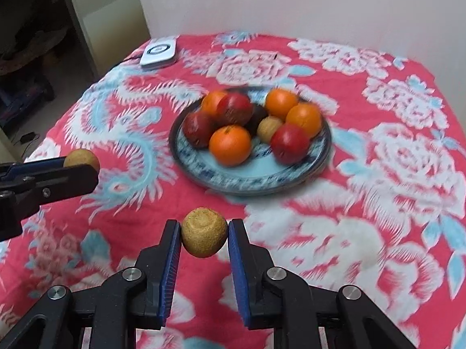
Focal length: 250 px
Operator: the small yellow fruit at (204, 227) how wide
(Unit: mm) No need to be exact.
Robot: Around 21 mm.
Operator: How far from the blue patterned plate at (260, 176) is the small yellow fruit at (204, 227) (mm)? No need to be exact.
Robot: Around 96 mm.
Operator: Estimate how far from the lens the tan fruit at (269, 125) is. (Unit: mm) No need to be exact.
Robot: Around 206 mm.
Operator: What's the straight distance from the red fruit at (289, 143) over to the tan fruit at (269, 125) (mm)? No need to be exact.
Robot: Around 32 mm.
